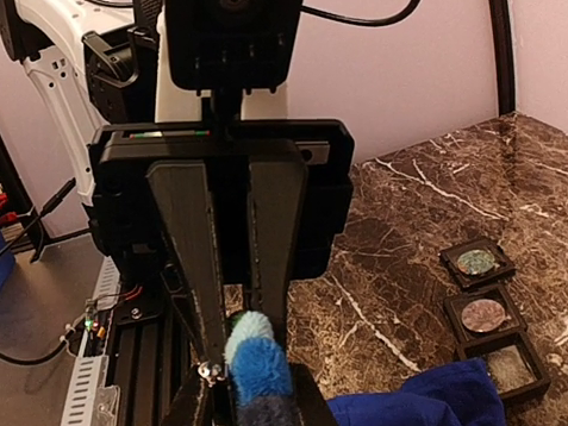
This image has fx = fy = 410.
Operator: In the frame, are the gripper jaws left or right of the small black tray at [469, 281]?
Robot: Left.
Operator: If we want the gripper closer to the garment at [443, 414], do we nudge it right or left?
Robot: Right.
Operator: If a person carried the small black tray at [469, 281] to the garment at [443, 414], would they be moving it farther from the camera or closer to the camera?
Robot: Closer.
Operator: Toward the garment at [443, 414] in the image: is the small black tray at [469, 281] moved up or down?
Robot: Down.
